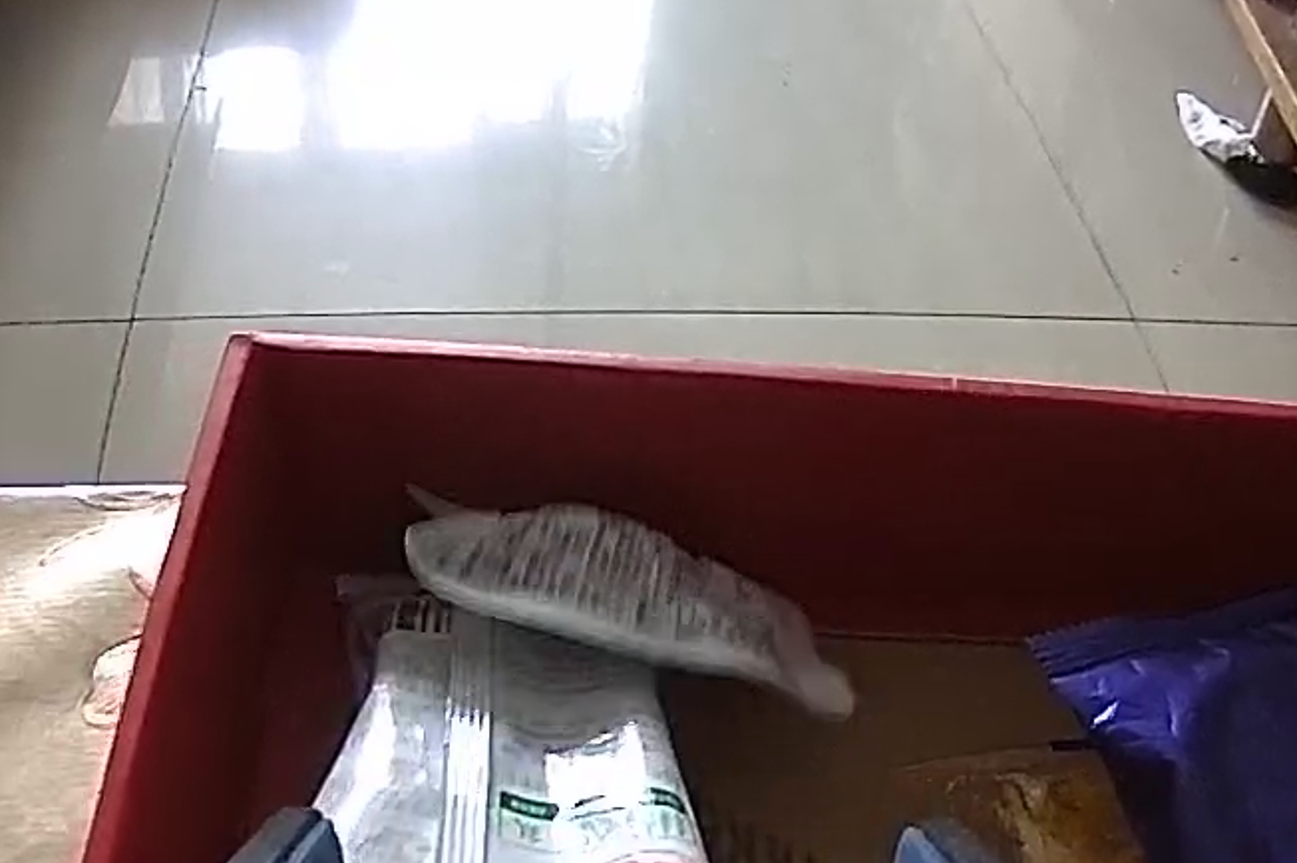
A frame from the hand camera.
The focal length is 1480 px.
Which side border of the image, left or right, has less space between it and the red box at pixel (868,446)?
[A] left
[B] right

B

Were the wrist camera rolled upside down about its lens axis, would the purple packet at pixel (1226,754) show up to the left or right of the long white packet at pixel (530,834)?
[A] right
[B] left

B

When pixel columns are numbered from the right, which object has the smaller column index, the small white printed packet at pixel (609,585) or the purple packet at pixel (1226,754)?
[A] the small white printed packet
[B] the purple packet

B

